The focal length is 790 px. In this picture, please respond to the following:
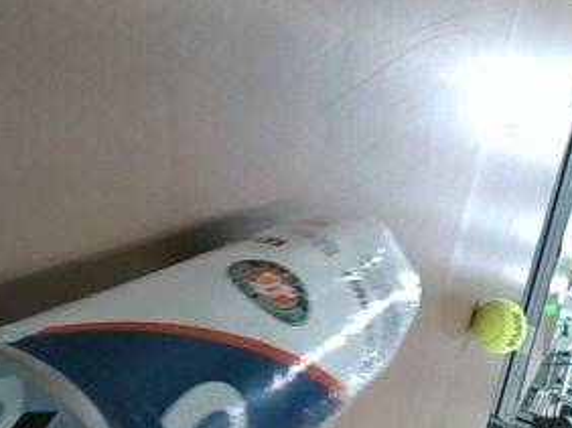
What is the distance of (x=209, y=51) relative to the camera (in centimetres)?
27.5

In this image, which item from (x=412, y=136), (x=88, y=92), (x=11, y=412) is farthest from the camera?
(x=412, y=136)

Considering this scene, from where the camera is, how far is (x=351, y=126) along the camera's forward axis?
42.6cm

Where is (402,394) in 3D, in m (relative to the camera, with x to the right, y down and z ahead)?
(0.111, 0.170, 0.748)

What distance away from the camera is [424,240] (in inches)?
25.81

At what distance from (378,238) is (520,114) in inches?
26.49

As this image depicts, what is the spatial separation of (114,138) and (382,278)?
0.12 m

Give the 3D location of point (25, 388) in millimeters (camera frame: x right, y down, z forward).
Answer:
(-63, 42, 199)

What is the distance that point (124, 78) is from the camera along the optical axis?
0.24m

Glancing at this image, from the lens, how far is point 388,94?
18.30 inches

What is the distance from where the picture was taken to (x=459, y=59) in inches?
23.55

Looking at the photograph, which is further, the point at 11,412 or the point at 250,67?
the point at 250,67

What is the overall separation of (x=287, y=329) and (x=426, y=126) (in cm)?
35.5

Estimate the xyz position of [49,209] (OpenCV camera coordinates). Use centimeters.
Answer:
(-6.6, -0.1, 22.7)

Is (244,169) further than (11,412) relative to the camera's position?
Yes

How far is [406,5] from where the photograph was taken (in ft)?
1.48

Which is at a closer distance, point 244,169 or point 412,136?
point 244,169

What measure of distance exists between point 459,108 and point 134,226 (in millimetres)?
432

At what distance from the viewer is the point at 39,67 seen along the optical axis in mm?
207

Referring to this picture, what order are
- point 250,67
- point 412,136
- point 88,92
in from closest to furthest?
point 88,92
point 250,67
point 412,136

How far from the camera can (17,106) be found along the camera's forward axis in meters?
0.20

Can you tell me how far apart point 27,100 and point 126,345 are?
6.8 cm

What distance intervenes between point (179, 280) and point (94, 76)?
6.4cm
